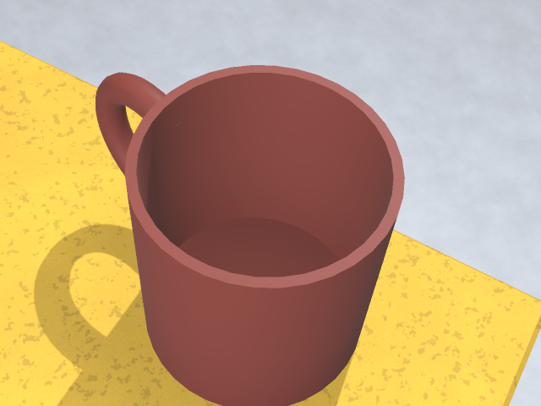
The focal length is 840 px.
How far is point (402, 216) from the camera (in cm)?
131.0
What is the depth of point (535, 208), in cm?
133.2
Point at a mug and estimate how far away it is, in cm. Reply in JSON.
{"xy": [254, 211], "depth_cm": 30.2}
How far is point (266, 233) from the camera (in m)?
0.301
